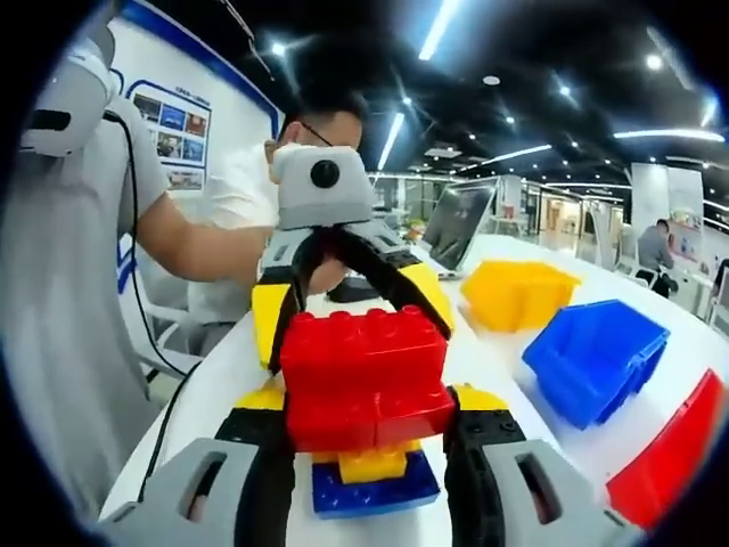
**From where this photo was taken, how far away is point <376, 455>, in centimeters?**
~7.8 cm

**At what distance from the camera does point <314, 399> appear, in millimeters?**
~79 mm

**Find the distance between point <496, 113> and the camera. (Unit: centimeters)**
~276.4 cm

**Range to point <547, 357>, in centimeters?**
~17.2 cm

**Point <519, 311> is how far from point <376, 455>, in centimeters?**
~28.6 cm

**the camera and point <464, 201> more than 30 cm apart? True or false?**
true

